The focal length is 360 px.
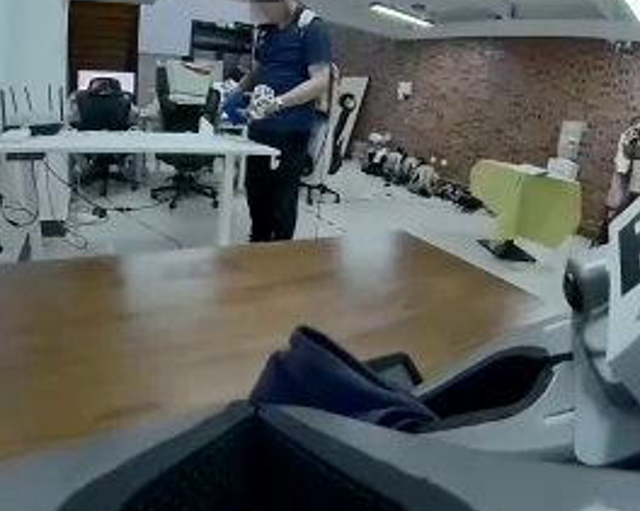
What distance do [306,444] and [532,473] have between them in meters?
0.051

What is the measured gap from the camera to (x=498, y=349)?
0.596ft

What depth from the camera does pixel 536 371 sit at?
0.159 metres

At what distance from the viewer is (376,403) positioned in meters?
0.168

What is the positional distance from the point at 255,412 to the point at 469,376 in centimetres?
12.4

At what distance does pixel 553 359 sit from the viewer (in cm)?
15.1

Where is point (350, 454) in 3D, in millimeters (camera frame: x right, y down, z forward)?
(8, 47, 82)

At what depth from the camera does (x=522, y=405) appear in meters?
0.133

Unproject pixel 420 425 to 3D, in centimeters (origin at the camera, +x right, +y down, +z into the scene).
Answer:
(4.7, 7.7, 16.1)

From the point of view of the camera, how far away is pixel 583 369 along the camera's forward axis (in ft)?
0.402

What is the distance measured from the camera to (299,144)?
182.2 centimetres

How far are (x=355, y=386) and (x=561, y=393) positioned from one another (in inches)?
3.43

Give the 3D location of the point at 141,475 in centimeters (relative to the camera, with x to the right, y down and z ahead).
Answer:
(-3.4, 4.5, 6.2)

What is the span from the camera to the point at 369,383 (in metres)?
0.173

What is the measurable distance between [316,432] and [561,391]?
9.8 centimetres

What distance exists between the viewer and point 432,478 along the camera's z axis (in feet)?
0.230
